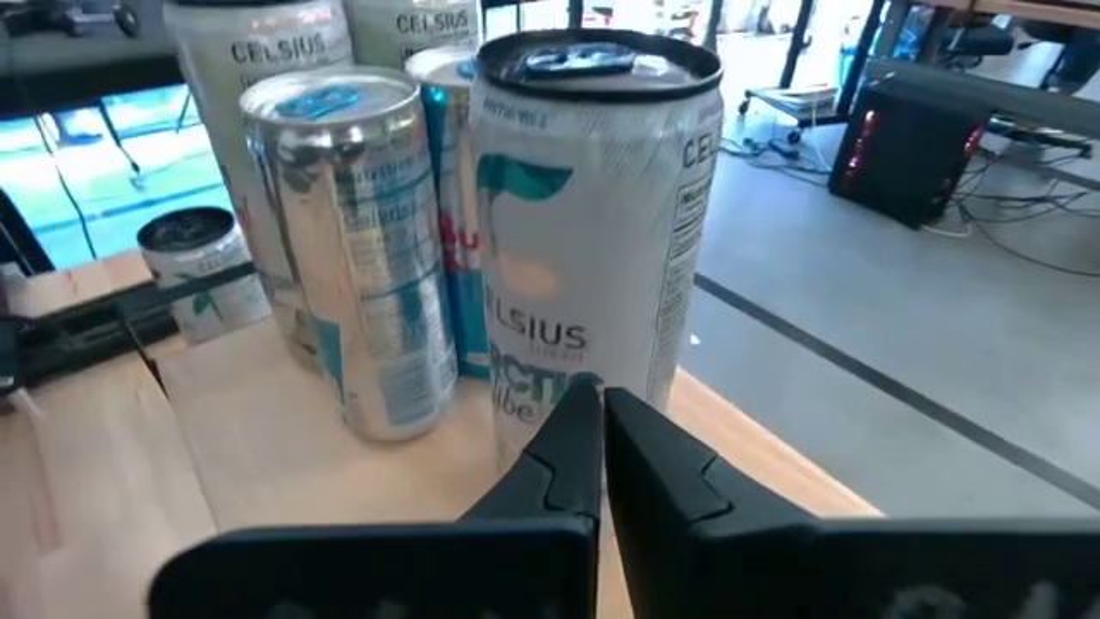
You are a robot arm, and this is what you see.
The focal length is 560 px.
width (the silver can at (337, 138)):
0.047 m
